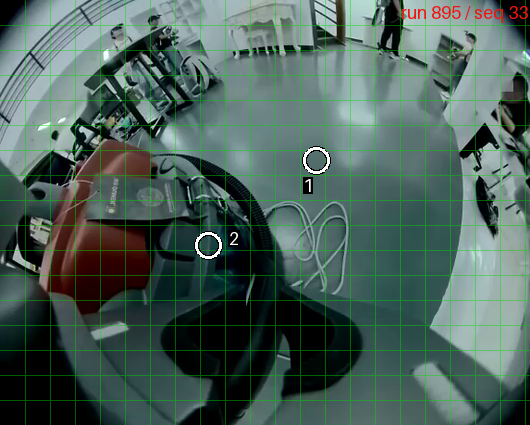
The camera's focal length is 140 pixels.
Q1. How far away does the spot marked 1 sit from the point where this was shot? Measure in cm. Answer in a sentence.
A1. Seen from the camera, the spot marked 1 lies at a depth of 53.0 centimetres.

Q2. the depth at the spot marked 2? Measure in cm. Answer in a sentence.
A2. Along the camera's viewing axis, the spot marked 2 is 12.8 centimetres out.

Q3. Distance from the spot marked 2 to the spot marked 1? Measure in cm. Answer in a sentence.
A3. The distance from the spot marked 1 to the spot marked 2 is 54.0 centimetres.

